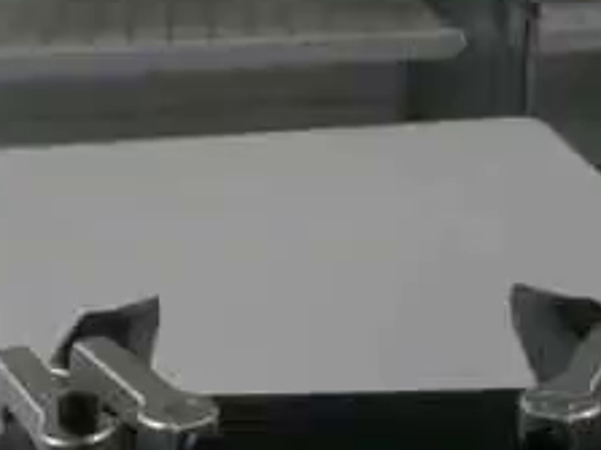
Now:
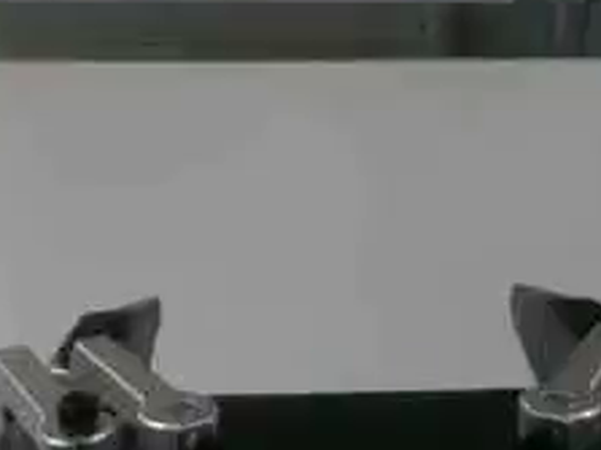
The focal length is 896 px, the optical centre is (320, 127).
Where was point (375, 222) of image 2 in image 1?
[302, 281]
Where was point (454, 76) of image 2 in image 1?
[385, 139]
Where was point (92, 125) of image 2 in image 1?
[48, 205]
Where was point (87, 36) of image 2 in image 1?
[54, 108]
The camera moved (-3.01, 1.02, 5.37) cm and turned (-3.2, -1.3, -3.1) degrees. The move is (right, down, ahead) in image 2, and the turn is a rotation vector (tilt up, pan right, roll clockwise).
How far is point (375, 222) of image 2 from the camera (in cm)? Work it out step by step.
In image 1: (302, 281)
Lens distortion: small
Without the rotation = (302, 281) rotated by (3.2, 1.3, 3.1) degrees = (316, 229)
Parallax in x = 316 - 375 = -59 px
Pixels from centre = 316 - 320 = -4 px
Depth = (focal length * move right - pixels from centre * move ahead) / parallax = (896 * (-3.01) - (-4) * 5.37) / (-59) = (-2696.96 - (-21.48)) / (-59) = -2675.48 / (-59) = 45.3 cm
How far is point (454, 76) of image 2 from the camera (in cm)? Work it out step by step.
In image 1: (385, 139)
Lens distortion: small
Without the rotation = (385, 139) rotated by (3.2, 1.3, 3.1) degrees = (406, 93)
Parallax in x = 406 - 454 = -48 px
Pixels from centre = 406 - 320 = 86 px
Depth = (focal length * move right - pixels from centre * move ahead) / parallax = (896 * (-3.01) - 86 * 5.37) / (-48) = (-2696.96 - 461.82) / (-48) = -3158.78 / (-48) = 65.8 cm
